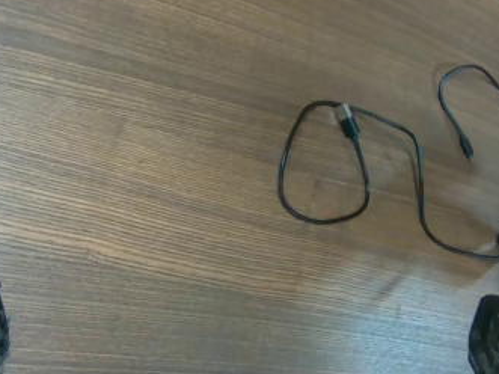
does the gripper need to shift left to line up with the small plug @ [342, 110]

no

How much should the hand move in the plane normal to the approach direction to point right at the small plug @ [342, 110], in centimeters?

8.7 cm to the right and 9.6 cm down

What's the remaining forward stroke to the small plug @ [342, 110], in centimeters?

33.6 cm

